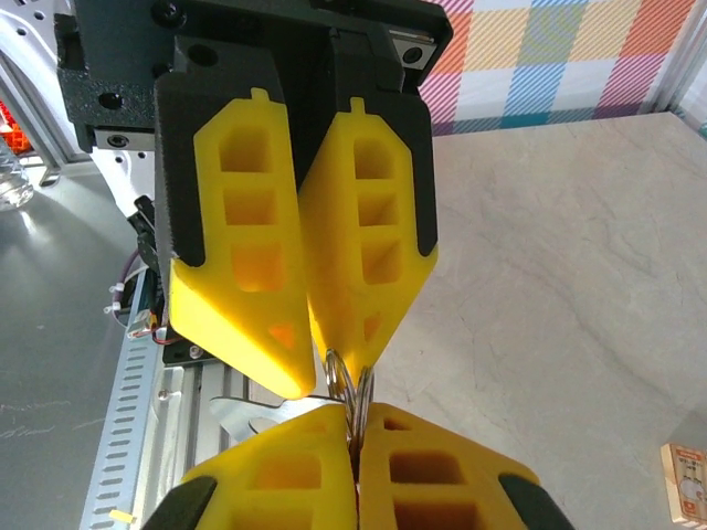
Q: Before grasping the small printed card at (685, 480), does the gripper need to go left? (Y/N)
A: N.
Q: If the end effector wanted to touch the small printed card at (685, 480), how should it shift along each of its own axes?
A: 267 mm to the right, then 234 mm down, then 167 mm forward.
